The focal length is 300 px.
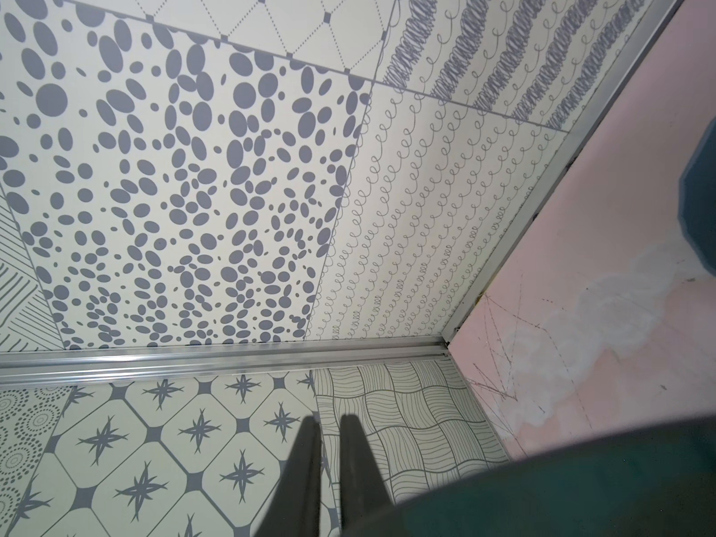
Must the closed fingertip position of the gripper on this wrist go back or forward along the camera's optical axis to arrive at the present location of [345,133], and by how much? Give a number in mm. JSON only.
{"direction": "forward", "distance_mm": 225}

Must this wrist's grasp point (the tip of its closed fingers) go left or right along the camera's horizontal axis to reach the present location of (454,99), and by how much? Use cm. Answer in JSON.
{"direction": "right", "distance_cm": 11.3}

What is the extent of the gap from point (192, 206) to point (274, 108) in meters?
0.14

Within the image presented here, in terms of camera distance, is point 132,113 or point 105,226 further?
point 105,226

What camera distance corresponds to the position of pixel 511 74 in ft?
1.10

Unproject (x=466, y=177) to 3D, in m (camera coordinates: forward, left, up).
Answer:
(0.404, -0.138, 0.111)

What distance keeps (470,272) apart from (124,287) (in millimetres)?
512

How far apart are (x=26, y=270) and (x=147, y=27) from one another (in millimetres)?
286

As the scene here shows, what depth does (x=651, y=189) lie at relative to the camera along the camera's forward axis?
32.1 cm

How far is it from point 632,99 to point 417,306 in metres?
0.36

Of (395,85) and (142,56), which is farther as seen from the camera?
(395,85)

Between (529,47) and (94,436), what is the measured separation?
2.131 feet

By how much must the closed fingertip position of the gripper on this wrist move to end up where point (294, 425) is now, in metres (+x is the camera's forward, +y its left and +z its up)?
(0.342, 0.086, -0.167)

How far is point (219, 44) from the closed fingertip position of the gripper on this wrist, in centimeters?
29.2

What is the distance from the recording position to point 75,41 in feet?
0.70

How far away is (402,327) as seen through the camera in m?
0.57

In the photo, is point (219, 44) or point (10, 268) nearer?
point (219, 44)

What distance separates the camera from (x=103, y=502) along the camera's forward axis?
30.8 centimetres

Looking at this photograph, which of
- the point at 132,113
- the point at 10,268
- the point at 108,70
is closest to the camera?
the point at 108,70

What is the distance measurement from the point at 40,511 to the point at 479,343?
580 millimetres

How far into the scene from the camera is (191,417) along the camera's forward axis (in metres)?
0.40

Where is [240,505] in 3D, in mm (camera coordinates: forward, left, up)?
(349, 140, -261)

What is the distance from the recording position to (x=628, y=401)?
0.33 metres

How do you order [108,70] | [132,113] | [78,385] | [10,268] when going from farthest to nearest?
[78,385] > [10,268] > [132,113] > [108,70]

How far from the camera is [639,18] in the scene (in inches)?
13.48

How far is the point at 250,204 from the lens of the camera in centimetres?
33.8

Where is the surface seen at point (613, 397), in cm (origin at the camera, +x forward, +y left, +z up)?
(34.4, -26.4, -12.5)
